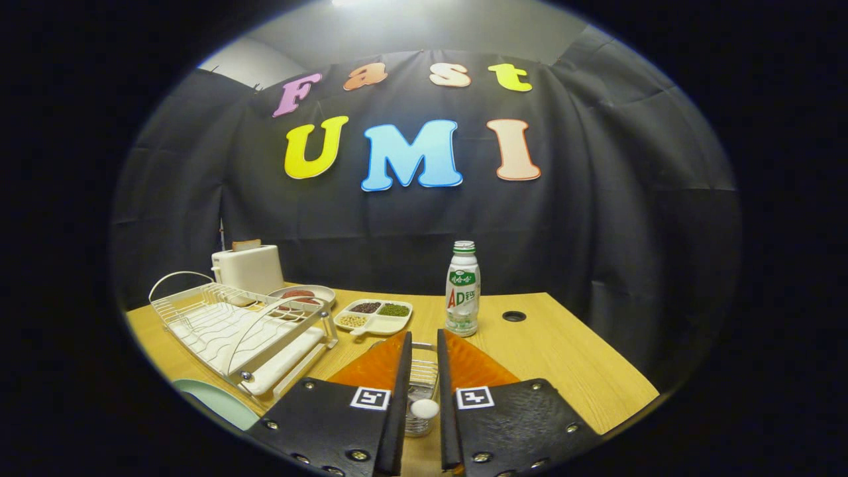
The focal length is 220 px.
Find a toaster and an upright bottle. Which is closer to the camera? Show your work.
Toaster: at (247, 266), depth ≈ 41.8 cm
Upright bottle: at (462, 288), depth ≈ 35.1 cm
Comparison: 35.1 < 41.8
Closer: upright bottle
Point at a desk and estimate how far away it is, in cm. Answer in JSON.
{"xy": [556, 351], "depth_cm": 27.7}
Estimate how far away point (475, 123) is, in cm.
66.4
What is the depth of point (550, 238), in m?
0.68
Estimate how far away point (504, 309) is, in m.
0.50
